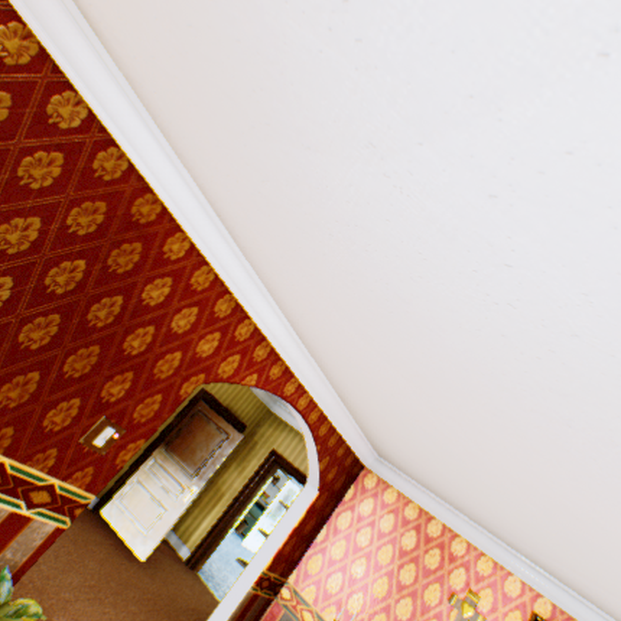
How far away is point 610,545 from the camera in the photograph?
3167 millimetres

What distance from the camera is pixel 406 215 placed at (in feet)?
5.83

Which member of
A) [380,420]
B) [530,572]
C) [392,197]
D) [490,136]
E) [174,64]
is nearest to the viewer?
[490,136]

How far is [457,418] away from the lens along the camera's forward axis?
3.25 m

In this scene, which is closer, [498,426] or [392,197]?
[392,197]

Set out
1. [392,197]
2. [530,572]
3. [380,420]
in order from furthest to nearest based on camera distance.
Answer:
[530,572]
[380,420]
[392,197]

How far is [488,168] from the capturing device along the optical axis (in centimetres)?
131

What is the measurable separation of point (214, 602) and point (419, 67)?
916 centimetres

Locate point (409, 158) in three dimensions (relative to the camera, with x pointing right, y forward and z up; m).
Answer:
(0.34, 1.51, 0.52)

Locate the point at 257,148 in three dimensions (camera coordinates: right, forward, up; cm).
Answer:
(-24, 216, 78)

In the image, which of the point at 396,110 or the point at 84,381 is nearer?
the point at 396,110

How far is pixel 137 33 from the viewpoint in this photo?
2093 mm

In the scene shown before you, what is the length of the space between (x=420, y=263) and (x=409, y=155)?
1.96ft

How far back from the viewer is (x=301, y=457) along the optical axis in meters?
9.44

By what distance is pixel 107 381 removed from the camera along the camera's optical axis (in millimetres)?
3403

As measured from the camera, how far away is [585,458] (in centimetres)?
238

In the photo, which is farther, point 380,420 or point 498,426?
point 380,420

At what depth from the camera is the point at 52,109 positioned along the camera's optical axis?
99.0 inches

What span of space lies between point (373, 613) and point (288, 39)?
6400mm

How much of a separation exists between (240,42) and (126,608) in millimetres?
6411

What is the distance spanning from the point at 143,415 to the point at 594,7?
370 cm

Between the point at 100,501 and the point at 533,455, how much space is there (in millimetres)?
7267

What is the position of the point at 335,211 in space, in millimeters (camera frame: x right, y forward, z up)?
(128, 2132, 470)
